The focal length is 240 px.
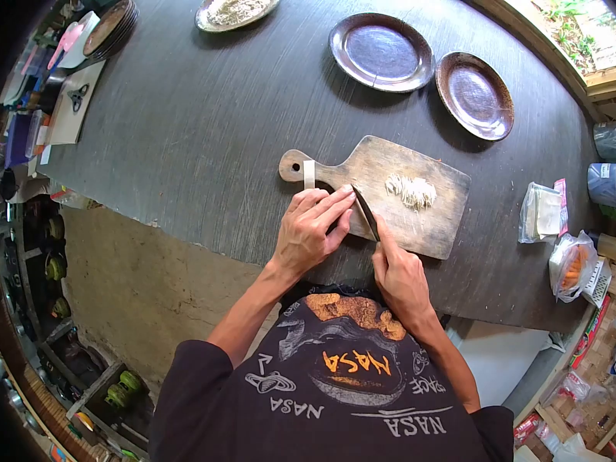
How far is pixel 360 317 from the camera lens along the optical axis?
0.290 meters

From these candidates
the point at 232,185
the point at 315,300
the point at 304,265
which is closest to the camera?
the point at 315,300

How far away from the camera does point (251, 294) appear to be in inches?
13.90

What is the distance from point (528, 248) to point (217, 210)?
0.664m

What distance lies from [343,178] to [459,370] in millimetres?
371

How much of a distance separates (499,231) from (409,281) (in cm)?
26.8

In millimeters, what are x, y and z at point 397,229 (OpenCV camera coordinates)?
(143, -3, 363)

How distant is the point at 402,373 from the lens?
21.3 centimetres

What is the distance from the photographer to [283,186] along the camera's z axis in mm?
371

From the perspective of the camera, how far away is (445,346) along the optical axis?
295 millimetres

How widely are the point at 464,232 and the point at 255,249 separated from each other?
1.250ft

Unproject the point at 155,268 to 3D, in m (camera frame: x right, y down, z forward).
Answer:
(-1.089, 0.250, 1.412)

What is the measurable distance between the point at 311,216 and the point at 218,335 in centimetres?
24.3

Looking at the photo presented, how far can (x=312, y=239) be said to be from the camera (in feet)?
1.025

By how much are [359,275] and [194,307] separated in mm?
1459

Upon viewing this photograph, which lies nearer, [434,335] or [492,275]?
[434,335]

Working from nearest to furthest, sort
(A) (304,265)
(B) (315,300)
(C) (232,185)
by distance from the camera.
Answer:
(B) (315,300)
(A) (304,265)
(C) (232,185)

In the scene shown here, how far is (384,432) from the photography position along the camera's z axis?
14.0cm

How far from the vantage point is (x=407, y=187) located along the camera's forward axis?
348 mm

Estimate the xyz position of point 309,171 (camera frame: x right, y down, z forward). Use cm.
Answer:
(0.2, -9.1, 35.2)

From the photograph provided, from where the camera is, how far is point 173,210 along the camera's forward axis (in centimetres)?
38.5

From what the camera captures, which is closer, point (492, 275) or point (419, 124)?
point (419, 124)

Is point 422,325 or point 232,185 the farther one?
point 232,185
